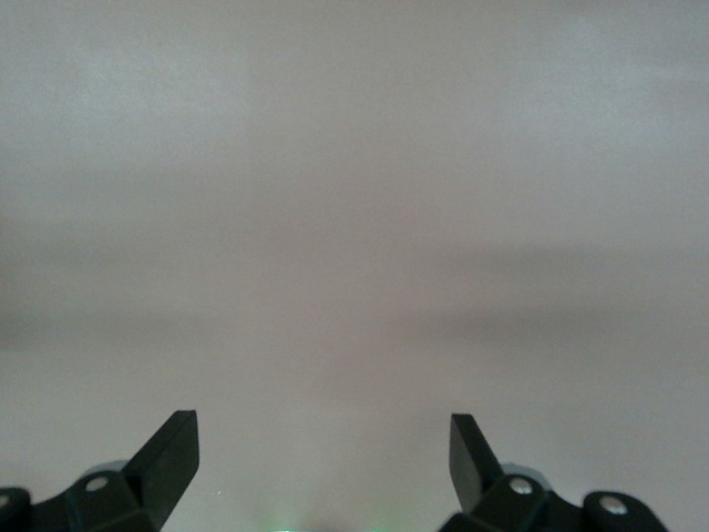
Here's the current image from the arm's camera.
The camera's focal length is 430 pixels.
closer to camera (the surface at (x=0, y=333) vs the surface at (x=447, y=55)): the surface at (x=447, y=55)
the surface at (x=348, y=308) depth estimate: 53.1 cm
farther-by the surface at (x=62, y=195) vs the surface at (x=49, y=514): 39.0 cm
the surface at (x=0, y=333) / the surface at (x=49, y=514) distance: 57.0 cm
